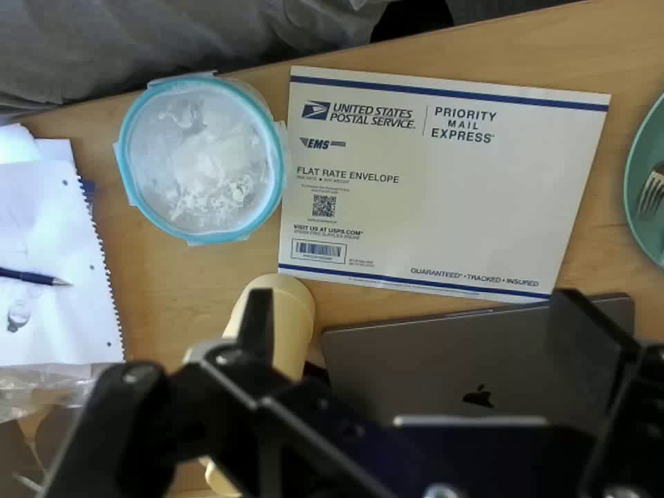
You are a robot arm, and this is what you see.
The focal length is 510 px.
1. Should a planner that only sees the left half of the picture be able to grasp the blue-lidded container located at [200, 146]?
yes
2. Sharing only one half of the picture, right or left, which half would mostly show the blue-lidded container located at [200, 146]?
left
